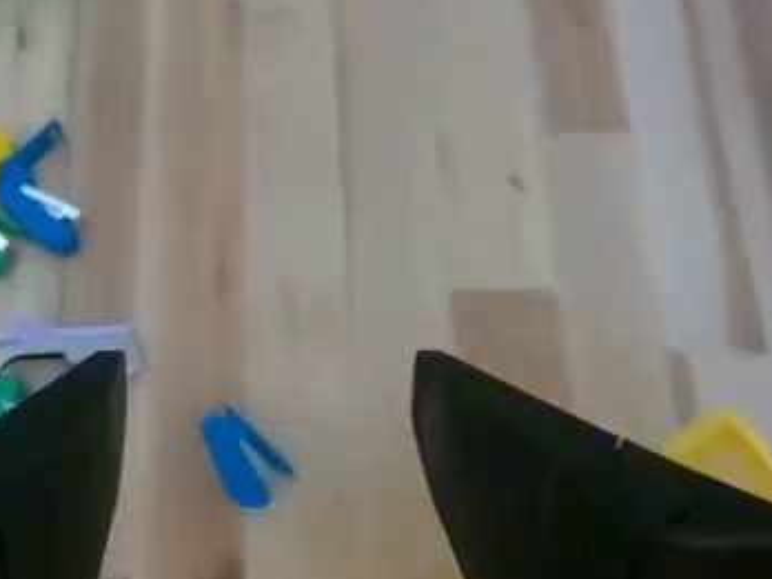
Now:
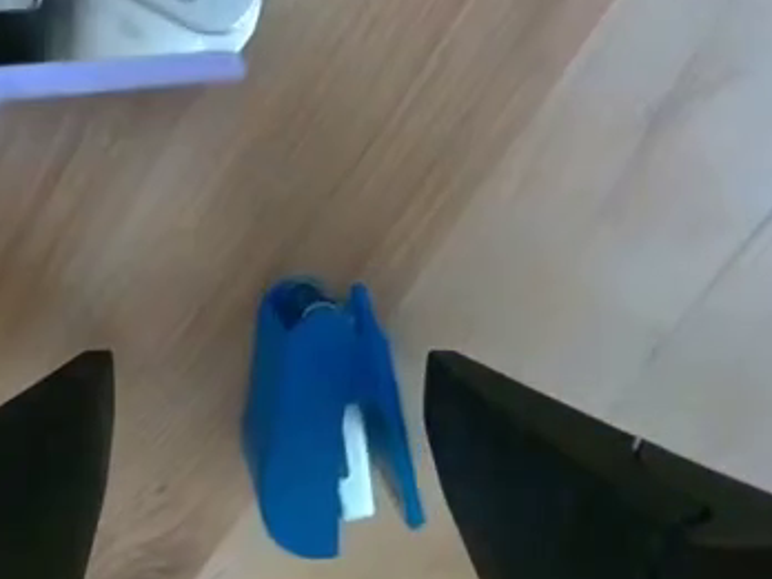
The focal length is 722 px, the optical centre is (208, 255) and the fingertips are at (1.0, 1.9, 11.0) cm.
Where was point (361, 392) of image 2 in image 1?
[242, 435]
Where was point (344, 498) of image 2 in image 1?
[260, 475]
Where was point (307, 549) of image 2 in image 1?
[259, 502]
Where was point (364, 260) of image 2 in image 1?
[224, 397]
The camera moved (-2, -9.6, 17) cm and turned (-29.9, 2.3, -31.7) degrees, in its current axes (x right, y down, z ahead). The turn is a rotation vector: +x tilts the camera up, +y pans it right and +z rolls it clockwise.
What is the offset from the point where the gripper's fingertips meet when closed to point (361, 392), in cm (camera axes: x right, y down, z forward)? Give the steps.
Match in image 1: (242, 435)
Lens distortion: small
With the camera's turn undone = (242, 435) rotated by (29.9, -2.3, 31.7) degrees = (218, 52)
Shift in y = 52 - 392 = -340 px
Pixels from centre = 52 - 255 = -203 px
Depth = (focal length * move down - pixels from centre * move ahead) / shift = (722 * (-9.6) - (-203) * 17) / (-340) = (-6931.2 - (-3451)) / (-340) = -3480.2 / (-340) = 10.2 cm
Right of the camera = (x - centre x) * depth / focal length = (361 - 208) * 10.2 / 722 = 2.2 cm
Down from the camera = (y - centre y) * depth / focal length = (392 - 255) * 10.2 / 722 = 1.9 cm
Offset = (right, down, depth) - fingertips = (2.2, 1.9, 10.2) - (1.0, 1.9, 11.0) = (1.2, 0.0, -0.8) cm
Would closing now pinch that exact spot? yes
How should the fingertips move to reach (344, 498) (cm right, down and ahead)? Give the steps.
Match in image 1: (260, 475)
Lens distortion: small
With the camera's turn undone = (260, 475) rotated by (29.9, -2.3, 31.7) degrees = (213, 95)
Shift in y = 95 - 498 = -403 px
Pixels from centre = 95 - 255 = -160 px
Depth = (focal length * move down - pixels from centre * move ahead) / shift = (722 * (-9.6) - (-160) * 17) / (-403) = (-6931.2 - (-2720)) / (-403) = -4211.2 / (-403) = 10.4 cm
Right of the camera = (x - centre x) * depth / focal length = (344 - 208) * 10.4 / 722 = 2.0 cm
Down from the camera = (y - centre y) * depth / focal length = (498 - 255) * 10.4 / 722 = 3.5 cm
Offset = (right, down, depth) - fingertips = (2.0, 3.5, 10.4) - (1.0, 1.9, 11.0) = (1.0, 1.6, -0.6) cm
Would closing now pinch that exact spot? maybe
